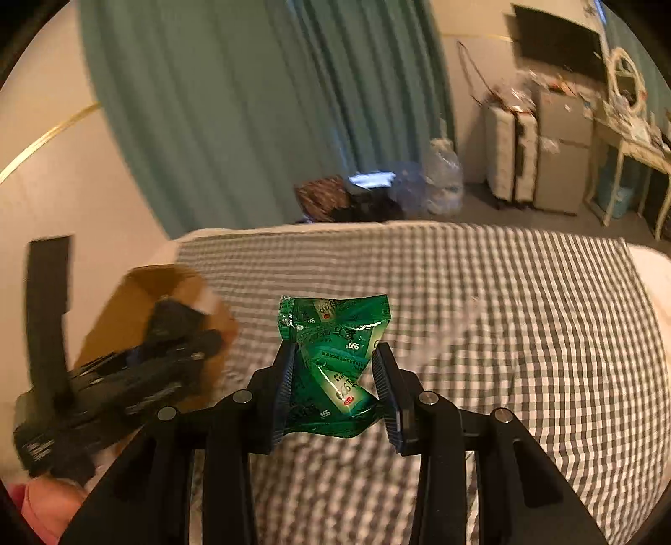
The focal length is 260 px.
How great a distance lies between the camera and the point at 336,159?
1852 millimetres

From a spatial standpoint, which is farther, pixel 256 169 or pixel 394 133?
pixel 394 133

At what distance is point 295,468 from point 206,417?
0.776 ft

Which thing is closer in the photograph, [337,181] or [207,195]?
[207,195]

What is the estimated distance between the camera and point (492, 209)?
4.489 ft

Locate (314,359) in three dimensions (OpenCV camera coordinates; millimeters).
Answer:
(-9, 35, 111)

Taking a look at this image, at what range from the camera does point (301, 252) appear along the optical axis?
488 millimetres

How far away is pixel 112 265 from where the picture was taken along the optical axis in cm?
52.7

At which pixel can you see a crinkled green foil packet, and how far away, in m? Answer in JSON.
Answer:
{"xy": [336, 356], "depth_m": 0.113}

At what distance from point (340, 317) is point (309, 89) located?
73.92 inches

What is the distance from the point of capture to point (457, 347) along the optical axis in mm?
285

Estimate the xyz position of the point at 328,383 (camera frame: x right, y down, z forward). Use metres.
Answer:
(-0.003, 0.044, 0.106)

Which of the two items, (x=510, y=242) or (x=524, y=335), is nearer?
(x=524, y=335)

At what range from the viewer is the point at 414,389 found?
0.081 m

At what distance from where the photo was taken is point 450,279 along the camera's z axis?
0.356 m

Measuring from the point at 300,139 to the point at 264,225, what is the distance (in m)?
0.663

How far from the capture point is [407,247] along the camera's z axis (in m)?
0.414

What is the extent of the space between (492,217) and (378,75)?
125.7 cm
